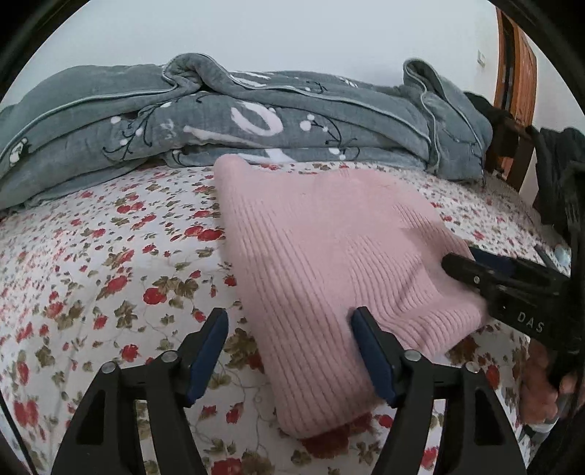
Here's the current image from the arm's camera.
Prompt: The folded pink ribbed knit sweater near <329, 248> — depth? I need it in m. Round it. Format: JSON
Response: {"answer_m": 0.15}

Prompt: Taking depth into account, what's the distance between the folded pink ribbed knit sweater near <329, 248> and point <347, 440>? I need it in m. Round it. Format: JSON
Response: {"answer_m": 0.12}

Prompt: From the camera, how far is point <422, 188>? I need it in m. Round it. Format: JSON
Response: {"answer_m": 0.37}

